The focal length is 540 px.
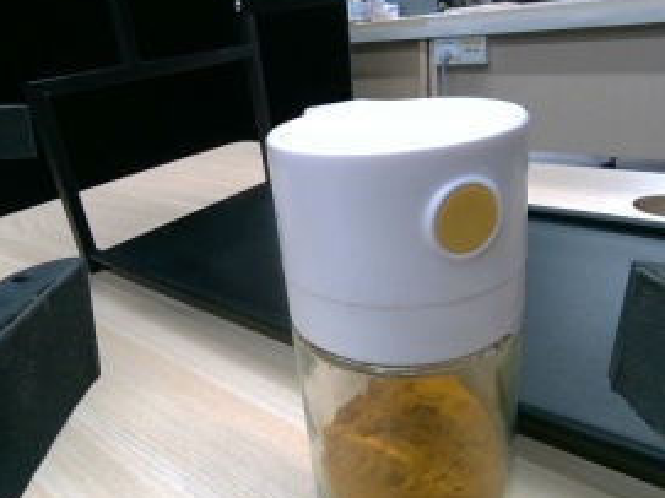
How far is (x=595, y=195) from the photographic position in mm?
456

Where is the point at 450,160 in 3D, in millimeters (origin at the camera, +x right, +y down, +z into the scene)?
(24, -18, 109)

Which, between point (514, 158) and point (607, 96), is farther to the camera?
point (607, 96)

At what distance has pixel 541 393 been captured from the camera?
23.2cm

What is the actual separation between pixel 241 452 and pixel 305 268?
0.120 metres

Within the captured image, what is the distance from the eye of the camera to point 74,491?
0.206 metres

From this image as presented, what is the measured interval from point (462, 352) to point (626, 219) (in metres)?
0.303

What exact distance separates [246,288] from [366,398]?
0.204 metres

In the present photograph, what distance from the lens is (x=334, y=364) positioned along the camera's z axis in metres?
0.135

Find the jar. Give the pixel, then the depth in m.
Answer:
(408, 312), 0.123 m

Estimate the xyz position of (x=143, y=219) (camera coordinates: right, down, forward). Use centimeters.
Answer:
(-18.1, -2.8, 50.0)

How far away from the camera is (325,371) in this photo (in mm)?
139

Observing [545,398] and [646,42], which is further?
[646,42]

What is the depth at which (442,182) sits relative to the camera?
0.111 meters

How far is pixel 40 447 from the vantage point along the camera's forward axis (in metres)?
0.077

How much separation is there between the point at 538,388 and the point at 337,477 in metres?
0.117

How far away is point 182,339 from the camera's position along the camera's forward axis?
300 mm

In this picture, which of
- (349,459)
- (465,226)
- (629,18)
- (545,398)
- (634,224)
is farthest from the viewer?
(629,18)
